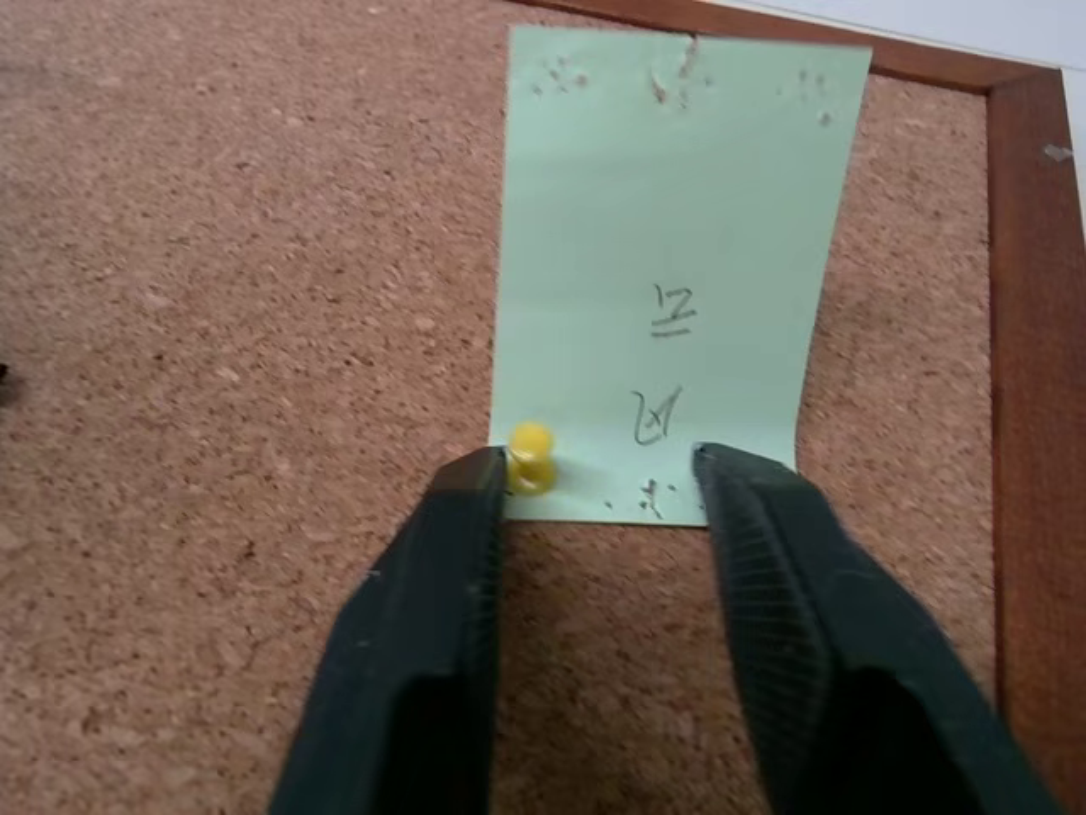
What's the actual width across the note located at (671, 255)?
4.8 centimeters

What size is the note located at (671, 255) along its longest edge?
7.1 centimeters

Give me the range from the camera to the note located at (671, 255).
9.7 centimeters

